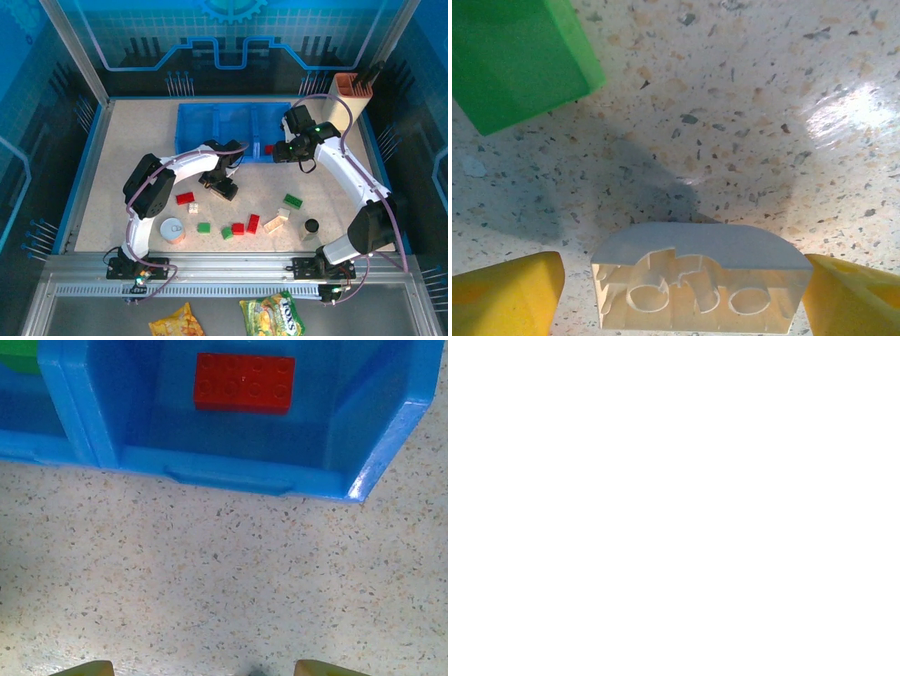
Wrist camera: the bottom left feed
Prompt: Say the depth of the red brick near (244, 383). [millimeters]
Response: Approx. 229mm.

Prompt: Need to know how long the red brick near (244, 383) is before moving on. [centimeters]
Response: Approx. 6.4cm.

